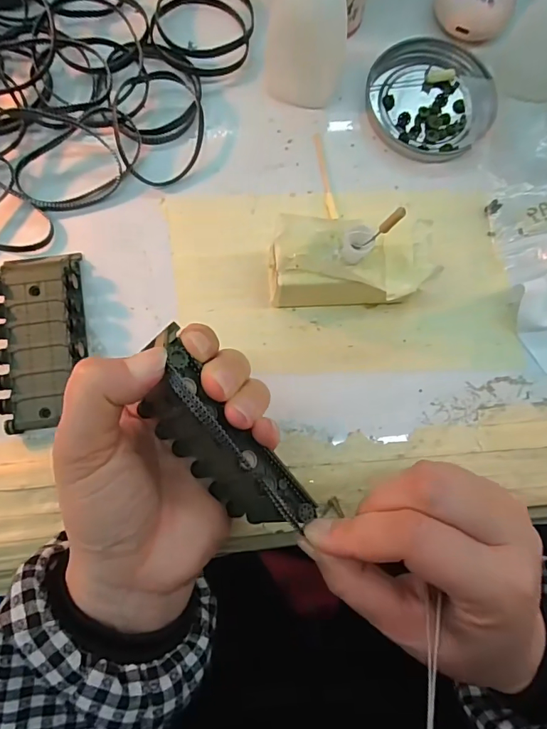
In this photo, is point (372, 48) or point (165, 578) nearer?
point (165, 578)

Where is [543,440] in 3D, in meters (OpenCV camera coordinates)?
(0.149, 0.043, 0.250)

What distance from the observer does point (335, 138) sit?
28.9 centimetres

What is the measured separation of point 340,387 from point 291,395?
28 mm

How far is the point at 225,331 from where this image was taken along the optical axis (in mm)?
257

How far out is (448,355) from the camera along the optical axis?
0.862 feet

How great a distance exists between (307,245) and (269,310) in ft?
0.151

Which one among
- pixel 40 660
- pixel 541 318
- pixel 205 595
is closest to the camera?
pixel 40 660

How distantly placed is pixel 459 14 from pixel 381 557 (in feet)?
1.061

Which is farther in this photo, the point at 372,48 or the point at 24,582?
the point at 372,48

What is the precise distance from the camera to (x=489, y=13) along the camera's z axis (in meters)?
0.294

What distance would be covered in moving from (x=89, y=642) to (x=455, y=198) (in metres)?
0.296

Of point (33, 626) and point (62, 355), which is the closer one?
point (33, 626)

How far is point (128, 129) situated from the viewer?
0.273 metres

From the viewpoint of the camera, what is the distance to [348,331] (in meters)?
0.261

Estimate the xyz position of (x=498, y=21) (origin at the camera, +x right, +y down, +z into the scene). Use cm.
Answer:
(14.0, -21.1, 29.8)

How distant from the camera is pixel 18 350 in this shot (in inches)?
9.32

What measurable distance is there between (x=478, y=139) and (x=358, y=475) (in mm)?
216

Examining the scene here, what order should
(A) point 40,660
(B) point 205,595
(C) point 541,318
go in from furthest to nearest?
(C) point 541,318, (B) point 205,595, (A) point 40,660

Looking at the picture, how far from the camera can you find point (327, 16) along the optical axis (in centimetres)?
24.8

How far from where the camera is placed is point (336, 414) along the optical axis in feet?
0.820

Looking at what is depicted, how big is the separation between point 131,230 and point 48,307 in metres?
0.066

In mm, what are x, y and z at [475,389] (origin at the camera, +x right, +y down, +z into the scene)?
(115, 15, 259)
